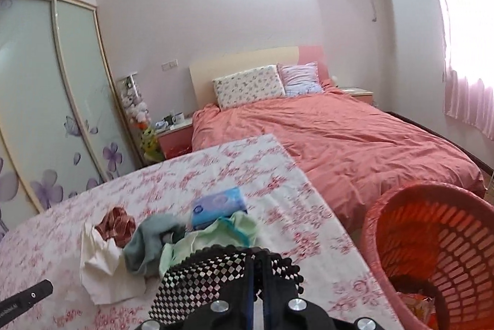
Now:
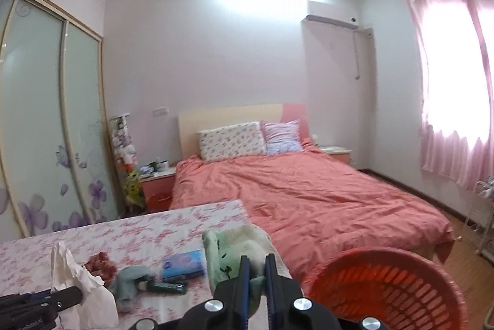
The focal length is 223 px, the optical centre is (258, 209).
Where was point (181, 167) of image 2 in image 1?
[198, 116]
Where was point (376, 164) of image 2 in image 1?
[399, 108]
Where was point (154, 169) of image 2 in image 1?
[169, 123]
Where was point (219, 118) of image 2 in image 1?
[233, 64]
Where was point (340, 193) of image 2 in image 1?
[369, 132]
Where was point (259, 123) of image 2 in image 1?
[275, 66]
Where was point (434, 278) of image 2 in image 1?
[492, 221]
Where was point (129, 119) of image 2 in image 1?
[137, 77]
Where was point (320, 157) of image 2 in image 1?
[343, 98]
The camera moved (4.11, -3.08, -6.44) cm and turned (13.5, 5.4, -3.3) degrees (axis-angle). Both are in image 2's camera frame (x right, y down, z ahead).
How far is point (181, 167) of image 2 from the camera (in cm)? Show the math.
Same point in image 1: (198, 116)
Lens distortion: too large to triangulate
Estimated depth ~ 207.4 cm
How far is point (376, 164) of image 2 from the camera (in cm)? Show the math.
Same point in image 1: (399, 108)
Lens distortion: too large to triangulate
Estimated depth ~ 289.1 cm
